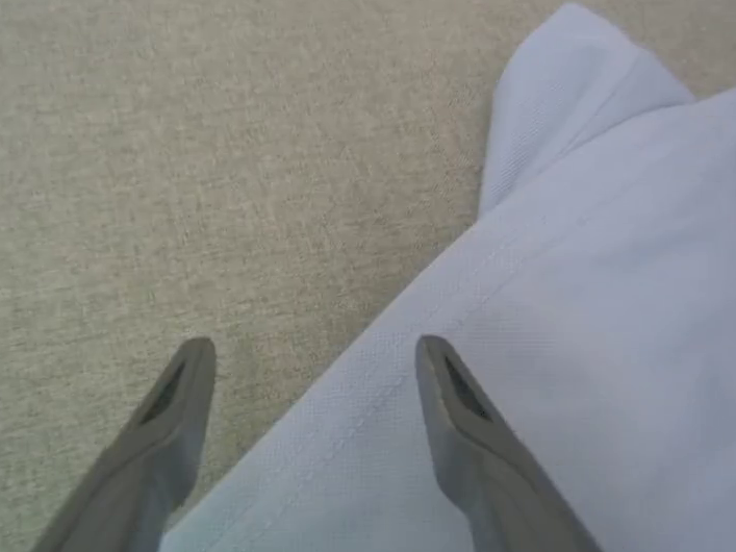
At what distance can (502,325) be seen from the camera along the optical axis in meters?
0.13

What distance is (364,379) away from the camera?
0.401 ft

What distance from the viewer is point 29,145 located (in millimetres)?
144

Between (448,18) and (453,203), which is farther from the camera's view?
(448,18)

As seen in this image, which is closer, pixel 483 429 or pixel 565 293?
pixel 483 429

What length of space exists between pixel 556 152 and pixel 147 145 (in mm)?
119

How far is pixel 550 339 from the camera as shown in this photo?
13.1 cm

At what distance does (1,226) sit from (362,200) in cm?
10.1

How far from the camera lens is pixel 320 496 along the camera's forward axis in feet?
0.38

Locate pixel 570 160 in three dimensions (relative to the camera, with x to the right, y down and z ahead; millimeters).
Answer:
(55, -31, 142)

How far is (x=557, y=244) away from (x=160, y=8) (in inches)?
6.13

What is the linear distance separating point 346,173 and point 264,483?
0.09m

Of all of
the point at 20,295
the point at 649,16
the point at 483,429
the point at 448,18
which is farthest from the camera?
the point at 649,16

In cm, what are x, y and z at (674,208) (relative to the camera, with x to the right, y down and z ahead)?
(8.2, -1.8, 14.2)

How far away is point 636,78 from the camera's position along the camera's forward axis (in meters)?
0.15

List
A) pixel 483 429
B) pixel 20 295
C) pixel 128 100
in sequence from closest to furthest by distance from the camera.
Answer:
1. pixel 483 429
2. pixel 20 295
3. pixel 128 100

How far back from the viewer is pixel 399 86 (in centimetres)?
17.8

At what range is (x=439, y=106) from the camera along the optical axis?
17.7 cm

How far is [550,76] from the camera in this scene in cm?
15.8

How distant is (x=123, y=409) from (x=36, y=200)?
0.214ft

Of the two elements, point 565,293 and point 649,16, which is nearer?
point 565,293

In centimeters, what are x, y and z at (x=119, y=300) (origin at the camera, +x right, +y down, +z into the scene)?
(-6.5, 0.6, 13.0)
